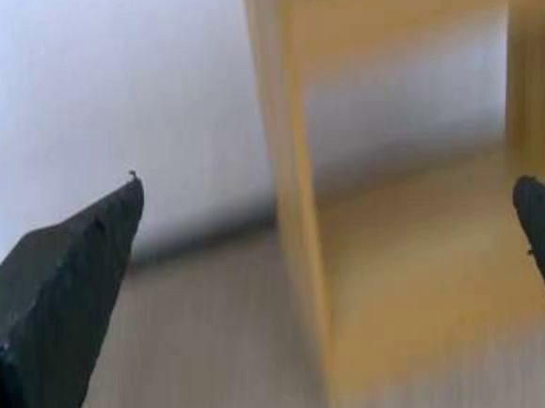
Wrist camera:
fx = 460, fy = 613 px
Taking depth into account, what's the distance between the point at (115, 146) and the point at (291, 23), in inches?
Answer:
23.3 inches.
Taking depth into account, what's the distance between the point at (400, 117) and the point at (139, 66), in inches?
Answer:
23.7 inches.
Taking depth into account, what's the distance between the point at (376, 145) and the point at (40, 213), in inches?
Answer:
30.1 inches.
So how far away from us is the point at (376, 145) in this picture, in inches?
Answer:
43.0 inches.
